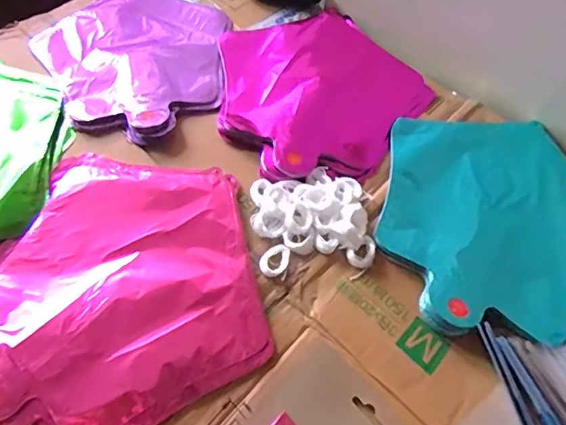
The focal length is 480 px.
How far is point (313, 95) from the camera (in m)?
0.533
